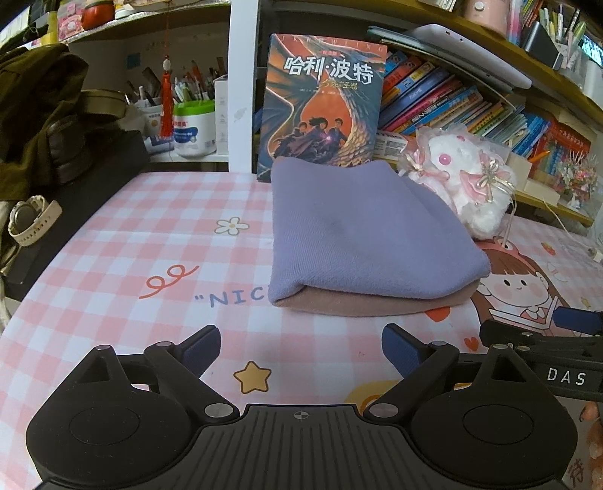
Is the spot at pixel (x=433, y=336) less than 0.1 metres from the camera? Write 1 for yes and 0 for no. 0
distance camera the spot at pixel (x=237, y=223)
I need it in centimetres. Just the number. 32.5
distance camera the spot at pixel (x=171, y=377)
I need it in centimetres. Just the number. 7.2
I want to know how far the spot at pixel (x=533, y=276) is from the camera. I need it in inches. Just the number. 12.0
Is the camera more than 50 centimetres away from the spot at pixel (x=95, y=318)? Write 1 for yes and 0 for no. 0
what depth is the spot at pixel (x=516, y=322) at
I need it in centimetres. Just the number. 23.6
